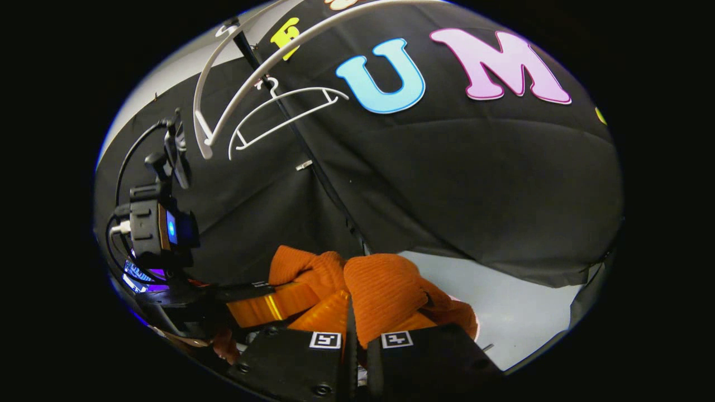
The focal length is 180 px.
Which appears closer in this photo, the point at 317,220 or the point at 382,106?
the point at 382,106

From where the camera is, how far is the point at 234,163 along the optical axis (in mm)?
706

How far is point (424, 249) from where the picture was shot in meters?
0.932

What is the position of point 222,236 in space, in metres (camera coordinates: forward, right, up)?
(0.725, -0.721, -0.185)

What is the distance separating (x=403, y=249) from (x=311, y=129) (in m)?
0.922

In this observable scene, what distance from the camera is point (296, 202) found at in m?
0.927

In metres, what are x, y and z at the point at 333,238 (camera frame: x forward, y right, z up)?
(1.097, -0.160, -0.237)

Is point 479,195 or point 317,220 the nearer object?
point 479,195

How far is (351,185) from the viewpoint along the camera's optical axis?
86.2cm

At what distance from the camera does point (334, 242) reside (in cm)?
111.3

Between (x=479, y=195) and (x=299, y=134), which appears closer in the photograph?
(x=479, y=195)

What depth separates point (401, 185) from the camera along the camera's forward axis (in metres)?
0.715

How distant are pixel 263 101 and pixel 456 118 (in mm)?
837

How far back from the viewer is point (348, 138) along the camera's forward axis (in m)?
0.704

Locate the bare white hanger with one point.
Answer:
[234, 84]

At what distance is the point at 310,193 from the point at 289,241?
340 millimetres

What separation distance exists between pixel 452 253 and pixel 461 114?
2.509 ft

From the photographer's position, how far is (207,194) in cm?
65.2
